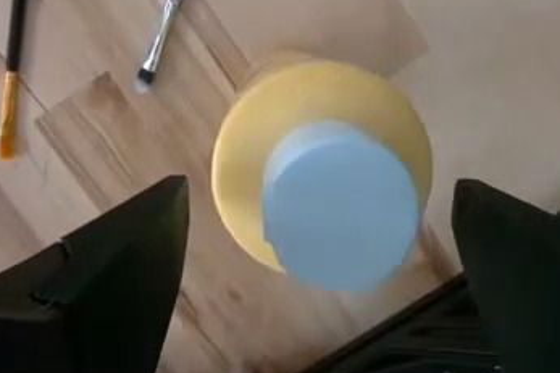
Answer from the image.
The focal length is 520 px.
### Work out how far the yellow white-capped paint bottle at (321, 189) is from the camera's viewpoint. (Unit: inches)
Roughly 4 in.

